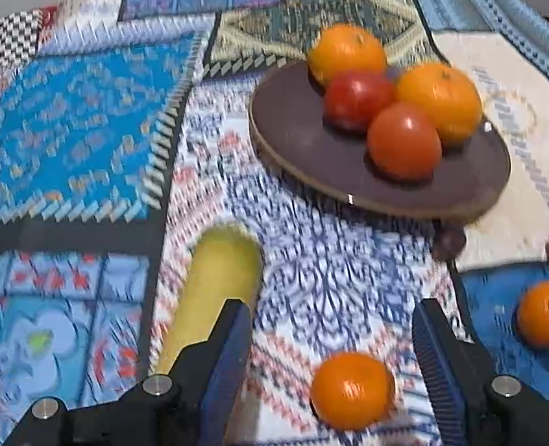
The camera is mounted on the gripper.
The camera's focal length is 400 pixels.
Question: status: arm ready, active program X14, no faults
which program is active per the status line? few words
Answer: program X14

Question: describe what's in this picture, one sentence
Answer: A patchwork-patterned cloth with a dark plate of orange and red round fruit, a long yellow-green item, and more orange fruit lying on the cloth near two black gripper fingers.

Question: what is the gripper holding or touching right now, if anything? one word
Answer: nothing

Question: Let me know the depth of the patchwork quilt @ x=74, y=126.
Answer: 28.6 cm

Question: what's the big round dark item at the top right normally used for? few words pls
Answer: serving or holding food

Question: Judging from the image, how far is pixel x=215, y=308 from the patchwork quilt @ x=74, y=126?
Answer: 21.0 cm

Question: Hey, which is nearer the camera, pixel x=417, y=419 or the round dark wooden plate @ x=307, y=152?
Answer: pixel x=417, y=419

